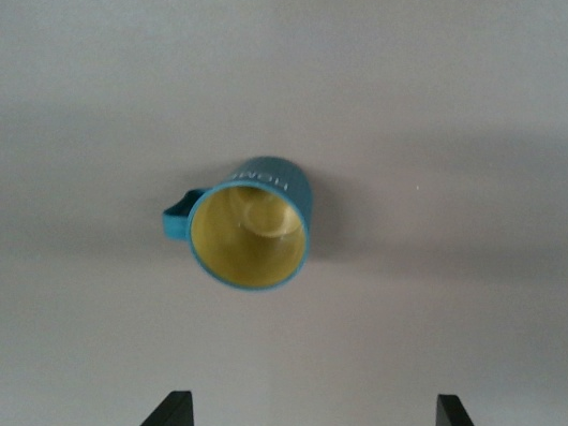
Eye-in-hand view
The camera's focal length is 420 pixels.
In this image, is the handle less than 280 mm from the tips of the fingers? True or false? true
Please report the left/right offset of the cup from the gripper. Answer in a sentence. The lateral move that lines the hand up with the cup is 81 mm to the left.
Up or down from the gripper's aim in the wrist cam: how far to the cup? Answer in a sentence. The tool-frame vertical offset from the gripper line to the cup comes out to 58 mm up.
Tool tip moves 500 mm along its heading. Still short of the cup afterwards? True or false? false
